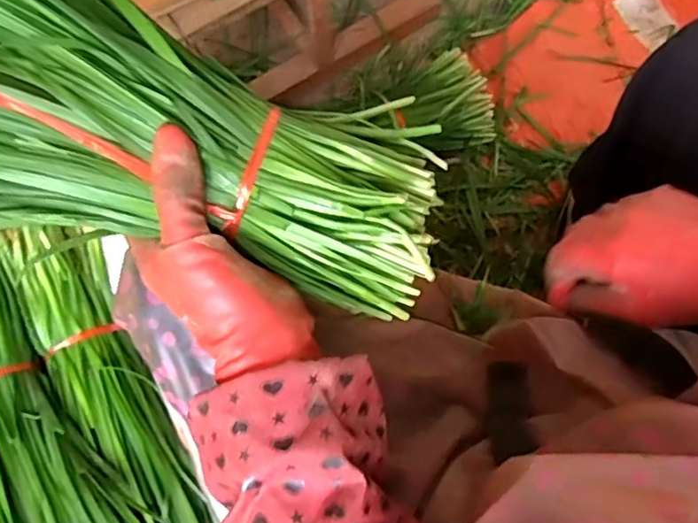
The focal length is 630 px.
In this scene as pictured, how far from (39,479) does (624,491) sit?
1.291 feet

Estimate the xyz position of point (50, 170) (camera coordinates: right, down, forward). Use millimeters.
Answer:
(-144, -43, 307)

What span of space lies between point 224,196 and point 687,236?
0.817ft

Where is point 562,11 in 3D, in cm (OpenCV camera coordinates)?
(32.2, -37.5, 95.2)

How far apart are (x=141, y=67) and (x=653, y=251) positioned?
285mm

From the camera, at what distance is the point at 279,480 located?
29.6 centimetres

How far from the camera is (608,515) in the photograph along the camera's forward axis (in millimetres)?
236

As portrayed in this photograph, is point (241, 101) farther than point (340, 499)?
Yes

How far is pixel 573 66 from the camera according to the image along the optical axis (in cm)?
92.7

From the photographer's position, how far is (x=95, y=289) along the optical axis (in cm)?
51.3

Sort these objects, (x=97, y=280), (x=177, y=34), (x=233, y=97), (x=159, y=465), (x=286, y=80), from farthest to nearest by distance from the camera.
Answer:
(x=286, y=80), (x=177, y=34), (x=97, y=280), (x=159, y=465), (x=233, y=97)

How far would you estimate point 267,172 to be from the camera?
1.081ft

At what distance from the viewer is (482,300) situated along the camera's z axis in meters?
0.573

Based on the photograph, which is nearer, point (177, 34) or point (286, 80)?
point (177, 34)

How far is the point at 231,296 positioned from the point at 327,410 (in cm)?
7.4

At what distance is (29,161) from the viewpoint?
0.305 metres

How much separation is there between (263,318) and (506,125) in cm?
70.6

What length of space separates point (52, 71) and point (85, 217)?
0.235 ft

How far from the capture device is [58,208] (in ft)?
1.065

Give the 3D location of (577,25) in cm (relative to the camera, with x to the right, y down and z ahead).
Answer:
(34.5, -35.4, 95.3)

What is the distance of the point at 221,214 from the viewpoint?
0.324m

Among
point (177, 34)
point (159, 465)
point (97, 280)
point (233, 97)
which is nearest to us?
point (233, 97)

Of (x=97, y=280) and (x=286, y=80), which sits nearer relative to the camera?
(x=97, y=280)
